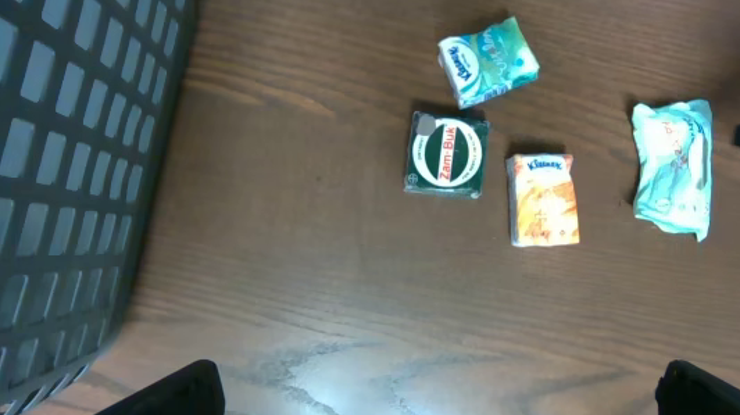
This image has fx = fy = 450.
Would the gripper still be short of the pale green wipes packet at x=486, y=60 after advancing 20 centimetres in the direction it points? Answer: yes
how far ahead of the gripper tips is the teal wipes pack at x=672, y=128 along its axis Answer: approx. 31.1 centimetres
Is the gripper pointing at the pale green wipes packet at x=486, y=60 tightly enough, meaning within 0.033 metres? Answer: no
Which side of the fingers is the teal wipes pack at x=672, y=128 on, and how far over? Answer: 20.1 centimetres right
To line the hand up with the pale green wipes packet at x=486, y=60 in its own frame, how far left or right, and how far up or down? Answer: 3.9 centimetres right; 3.5 centimetres up
